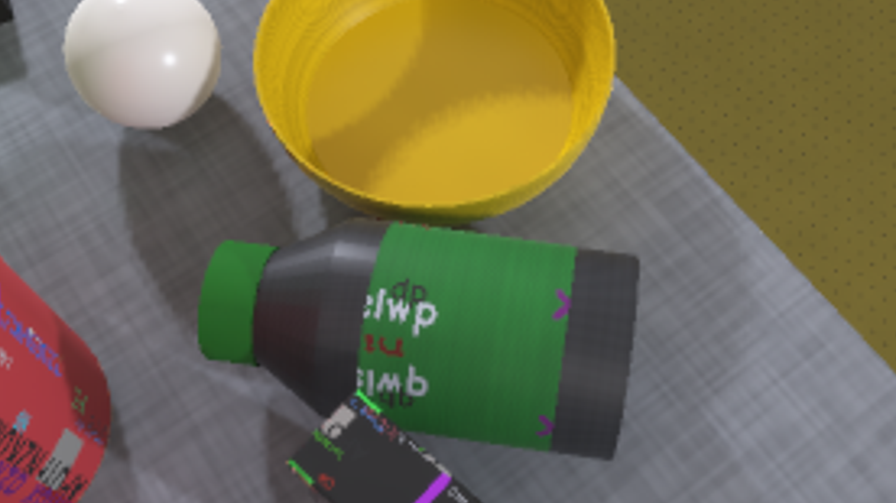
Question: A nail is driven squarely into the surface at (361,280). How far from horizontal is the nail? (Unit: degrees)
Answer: about 89°

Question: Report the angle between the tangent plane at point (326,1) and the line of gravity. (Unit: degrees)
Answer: about 21°

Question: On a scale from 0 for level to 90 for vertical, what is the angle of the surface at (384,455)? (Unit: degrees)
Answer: about 0°

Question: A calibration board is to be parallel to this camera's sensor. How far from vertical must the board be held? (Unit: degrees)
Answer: about 65°

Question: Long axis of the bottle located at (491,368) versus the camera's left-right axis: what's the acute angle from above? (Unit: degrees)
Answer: about 10°

